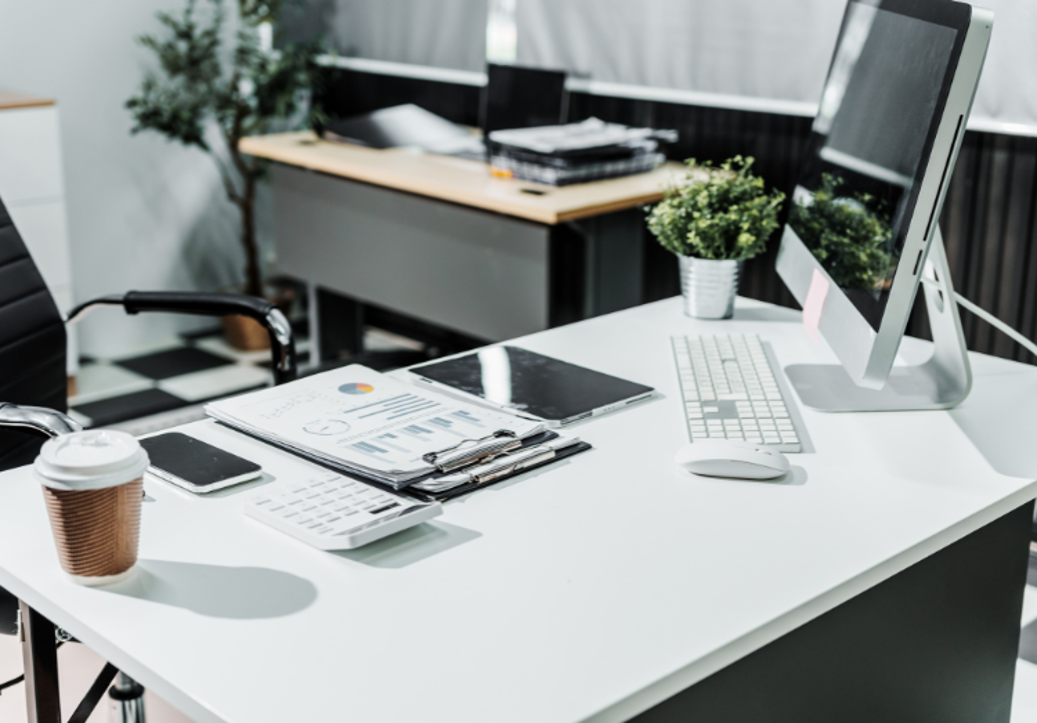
Operator: How far apart, point to point, are the document with charts at (x=365, y=420) and the monitor stand at (x=902, y=379)?
Robot: roughly 0.50 m
Operator: What's the camera's distance to the clipboard at (x=451, y=470)?
Robot: roughly 1.29 m
Operator: What's the distance to the tablet from the camera position?
Robot: roughly 1.48 m
Operator: The monitor stand at (x=902, y=379) is how far from the camera?
Robot: roughly 1.50 m
Operator: distance from camera to the document with charts at (x=365, y=420)?
Robot: roughly 1.36 m
Operator: What's the camera's distance to the point at (x=527, y=517)?
Robot: roughly 1.24 m
Operator: For the log: distance between the tablet at (x=533, y=385) and the clipboard at (x=451, y=470)?
Robot: roughly 0.22 m
Operator: Looking at this photo, is the point at (x=376, y=561) farther from the camera than the point at (x=50, y=380)? Yes or no?
Robot: no
